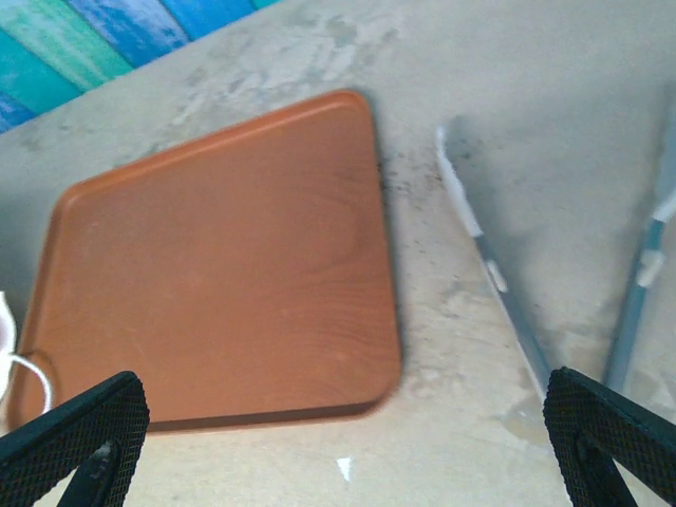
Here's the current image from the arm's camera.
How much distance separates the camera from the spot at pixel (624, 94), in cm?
27.8 centimetres
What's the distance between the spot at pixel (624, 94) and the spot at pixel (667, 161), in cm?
5.7 centimetres
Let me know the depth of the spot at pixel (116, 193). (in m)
0.446 metres
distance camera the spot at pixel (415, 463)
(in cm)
25.1 centimetres
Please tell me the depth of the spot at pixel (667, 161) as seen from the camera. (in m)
0.254 metres
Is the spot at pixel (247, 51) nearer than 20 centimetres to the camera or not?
no
